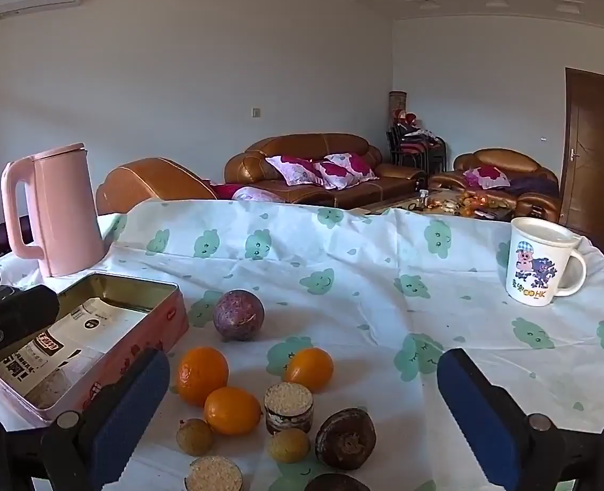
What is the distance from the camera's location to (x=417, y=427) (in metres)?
0.199

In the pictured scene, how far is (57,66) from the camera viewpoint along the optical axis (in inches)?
63.07

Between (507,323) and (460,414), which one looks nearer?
(460,414)

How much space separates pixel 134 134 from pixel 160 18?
1050 mm

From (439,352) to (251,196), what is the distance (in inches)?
56.94

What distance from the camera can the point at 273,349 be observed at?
0.299 m

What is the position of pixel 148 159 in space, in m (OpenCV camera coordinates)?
(-0.805, -0.459, 1.540)

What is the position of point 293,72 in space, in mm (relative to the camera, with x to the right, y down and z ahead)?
(-91, -1870, 3164)

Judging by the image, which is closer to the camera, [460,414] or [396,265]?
[460,414]

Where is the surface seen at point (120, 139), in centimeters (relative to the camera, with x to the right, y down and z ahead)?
(-140.8, -83.7, 215.1)

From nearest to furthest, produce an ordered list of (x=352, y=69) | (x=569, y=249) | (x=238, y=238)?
1. (x=569, y=249)
2. (x=238, y=238)
3. (x=352, y=69)

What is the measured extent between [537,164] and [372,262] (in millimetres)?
3828

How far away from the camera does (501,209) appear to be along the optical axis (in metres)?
2.089

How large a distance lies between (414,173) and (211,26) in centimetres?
266.1

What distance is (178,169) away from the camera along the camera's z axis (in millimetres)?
1496

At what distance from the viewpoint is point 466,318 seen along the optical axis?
1.083ft

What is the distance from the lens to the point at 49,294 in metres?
0.114

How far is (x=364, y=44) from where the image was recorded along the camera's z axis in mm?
3787

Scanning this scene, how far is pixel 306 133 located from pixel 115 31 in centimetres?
216.6

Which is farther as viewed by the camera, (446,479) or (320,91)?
(320,91)

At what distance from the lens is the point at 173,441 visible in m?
0.189

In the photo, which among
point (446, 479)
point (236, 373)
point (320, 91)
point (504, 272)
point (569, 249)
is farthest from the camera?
point (320, 91)

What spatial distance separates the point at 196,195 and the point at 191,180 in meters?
0.116
